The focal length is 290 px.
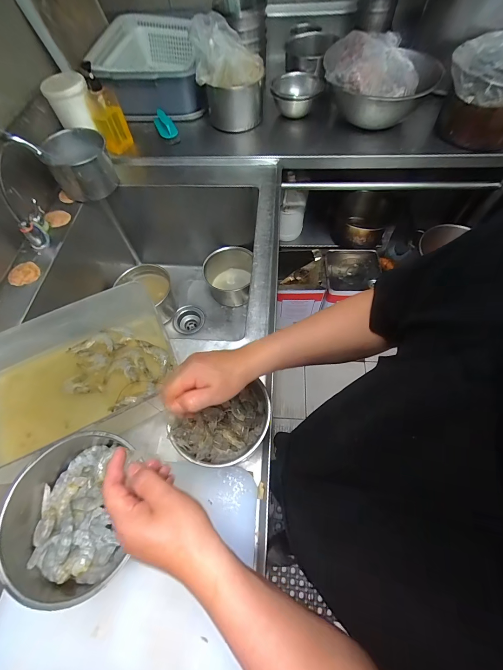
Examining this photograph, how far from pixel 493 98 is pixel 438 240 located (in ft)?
1.22

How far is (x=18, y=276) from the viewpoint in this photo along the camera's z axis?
695mm

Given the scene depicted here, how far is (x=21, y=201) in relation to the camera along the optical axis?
0.74 metres

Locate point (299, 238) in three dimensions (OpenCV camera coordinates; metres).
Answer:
(0.230, -0.463, 1.363)

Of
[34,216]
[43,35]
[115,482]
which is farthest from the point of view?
[43,35]

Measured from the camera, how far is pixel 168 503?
25.8 centimetres

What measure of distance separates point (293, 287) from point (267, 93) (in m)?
0.71

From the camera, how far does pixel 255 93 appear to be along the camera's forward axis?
87.5cm

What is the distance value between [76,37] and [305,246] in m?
1.07

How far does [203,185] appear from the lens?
841 millimetres

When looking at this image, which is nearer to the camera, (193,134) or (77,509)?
(77,509)

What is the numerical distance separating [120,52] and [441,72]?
109.1cm

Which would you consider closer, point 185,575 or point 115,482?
point 185,575

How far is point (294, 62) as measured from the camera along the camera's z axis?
0.95 m

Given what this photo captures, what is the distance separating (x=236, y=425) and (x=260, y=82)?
102.2 cm

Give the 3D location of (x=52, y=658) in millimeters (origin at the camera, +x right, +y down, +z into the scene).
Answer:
(-249, 405, 357)

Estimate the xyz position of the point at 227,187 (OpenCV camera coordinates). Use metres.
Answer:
(-0.070, -0.435, 0.839)

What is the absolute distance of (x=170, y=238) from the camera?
3.609 ft

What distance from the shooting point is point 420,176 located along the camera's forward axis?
35.55 inches

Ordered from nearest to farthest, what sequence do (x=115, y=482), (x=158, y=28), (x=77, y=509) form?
(x=115, y=482) < (x=77, y=509) < (x=158, y=28)

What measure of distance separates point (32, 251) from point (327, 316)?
2.595 feet

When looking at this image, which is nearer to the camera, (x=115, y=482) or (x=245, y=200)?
(x=115, y=482)

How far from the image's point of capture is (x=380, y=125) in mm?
876
